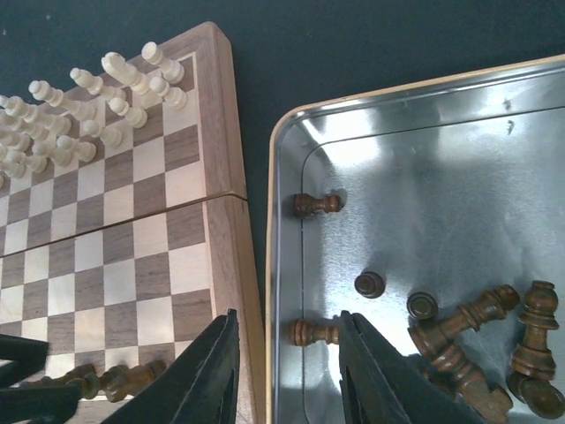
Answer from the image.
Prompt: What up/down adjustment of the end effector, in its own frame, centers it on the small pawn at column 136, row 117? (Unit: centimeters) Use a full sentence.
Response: The TCP, moving up or down in the gripper's frame to center on the small pawn at column 136, row 117, needs to go 2.3cm up.

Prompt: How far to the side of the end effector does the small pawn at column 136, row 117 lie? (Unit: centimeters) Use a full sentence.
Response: Compared with the fingertips, the small pawn at column 136, row 117 sits off to the side by 11.5cm left.

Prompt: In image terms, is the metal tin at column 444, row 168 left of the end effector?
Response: No.

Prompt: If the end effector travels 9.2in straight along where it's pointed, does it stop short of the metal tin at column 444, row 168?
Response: No.

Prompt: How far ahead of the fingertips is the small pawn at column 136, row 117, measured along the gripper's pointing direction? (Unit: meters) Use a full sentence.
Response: The along-axis distance from the fingertips to the small pawn at column 136, row 117 works out to 0.195m.

